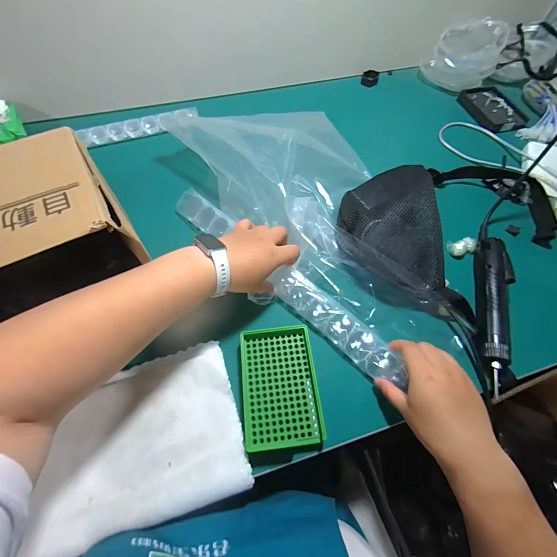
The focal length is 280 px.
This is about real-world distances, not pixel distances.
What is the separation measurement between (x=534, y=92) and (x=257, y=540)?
909mm

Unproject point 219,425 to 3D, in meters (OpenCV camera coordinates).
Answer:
(-0.069, 0.170, 0.327)

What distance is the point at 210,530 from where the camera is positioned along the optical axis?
0.29 meters

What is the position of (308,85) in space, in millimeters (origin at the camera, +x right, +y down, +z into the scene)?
(70, -455, 664)

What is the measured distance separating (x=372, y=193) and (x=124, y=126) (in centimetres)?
50.0

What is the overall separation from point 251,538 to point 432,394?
9.07 inches

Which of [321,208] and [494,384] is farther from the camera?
[321,208]

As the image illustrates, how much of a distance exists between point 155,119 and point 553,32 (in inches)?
33.79

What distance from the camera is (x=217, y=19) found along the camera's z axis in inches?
25.99

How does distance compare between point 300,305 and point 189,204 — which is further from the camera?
point 189,204

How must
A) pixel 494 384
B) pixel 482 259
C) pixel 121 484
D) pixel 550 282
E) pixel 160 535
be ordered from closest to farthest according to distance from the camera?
pixel 160 535 → pixel 121 484 → pixel 494 384 → pixel 482 259 → pixel 550 282

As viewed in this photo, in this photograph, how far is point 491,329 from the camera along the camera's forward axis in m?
0.37

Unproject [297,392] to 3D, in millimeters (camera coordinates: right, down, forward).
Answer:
(23, 139, 344)

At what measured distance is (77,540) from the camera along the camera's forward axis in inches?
10.81

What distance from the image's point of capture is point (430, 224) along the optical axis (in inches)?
15.64

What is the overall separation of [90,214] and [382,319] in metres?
0.36

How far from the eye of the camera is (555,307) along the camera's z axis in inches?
18.85

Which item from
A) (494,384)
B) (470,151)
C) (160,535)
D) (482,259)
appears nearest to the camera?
(160,535)

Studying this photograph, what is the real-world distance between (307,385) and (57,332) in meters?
0.26

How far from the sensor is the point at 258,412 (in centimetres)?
33.3

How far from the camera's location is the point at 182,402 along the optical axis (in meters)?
0.34

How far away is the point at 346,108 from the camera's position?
0.67m

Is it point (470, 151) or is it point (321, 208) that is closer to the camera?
point (321, 208)
